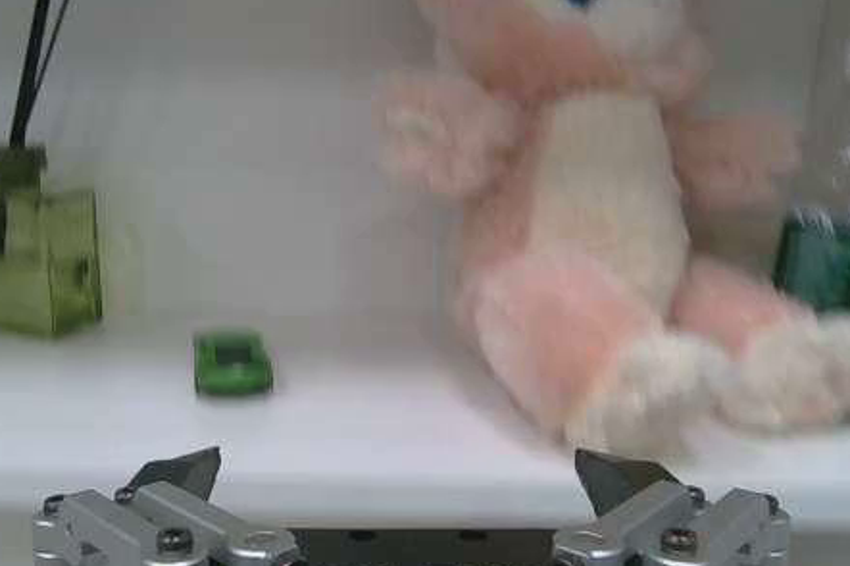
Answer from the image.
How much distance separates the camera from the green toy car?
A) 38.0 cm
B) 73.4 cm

A)

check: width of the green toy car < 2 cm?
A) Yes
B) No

B)

